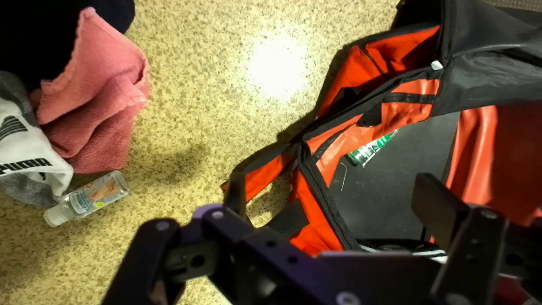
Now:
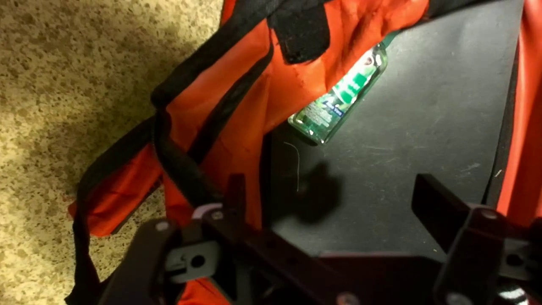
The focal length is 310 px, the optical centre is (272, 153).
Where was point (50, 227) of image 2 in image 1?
[204, 197]
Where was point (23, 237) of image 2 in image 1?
[187, 202]
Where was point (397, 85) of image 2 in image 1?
[399, 140]
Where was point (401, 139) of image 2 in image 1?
[397, 168]
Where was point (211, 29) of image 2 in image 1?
[314, 98]
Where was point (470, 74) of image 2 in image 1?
[434, 138]
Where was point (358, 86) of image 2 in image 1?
[385, 140]
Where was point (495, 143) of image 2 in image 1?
[441, 175]
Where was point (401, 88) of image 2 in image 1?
[401, 141]
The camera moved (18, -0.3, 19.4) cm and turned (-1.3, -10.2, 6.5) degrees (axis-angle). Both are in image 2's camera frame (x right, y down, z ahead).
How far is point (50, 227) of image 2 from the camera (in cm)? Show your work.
Same point in image 1: (204, 197)
Lens distortion: small
With the camera's turn undone = (204, 197) rotated by (1.3, 10.2, -6.5) degrees = (265, 193)
Disparity in x = 265 - 50 = 215 px
Pixels from centre = 265 - 272 = -7 px
Depth = (focal length * move right - pixels from centre * move ahead) / disparity = (310 * 18 - (-7) * 19.4) / 215 = (5580 - (-135.8)) / 215 = 5715.8 / 215 = 26.6 cm
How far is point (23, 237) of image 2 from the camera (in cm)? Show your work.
Same point in image 1: (187, 202)
Lens distortion: small
With the camera's turn undone = (187, 202) rotated by (1.3, 10.2, -6.5) degrees = (250, 199)
Disparity in x = 250 - 23 = 227 px
Pixels from centre = 250 - 272 = -22 px
Depth = (focal length * move right - pixels from centre * move ahead) / disparity = (310 * 18 - (-22) * 19.4) / 227 = (5580 - (-426.8)) / 227 = 6006.8 / 227 = 26.5 cm
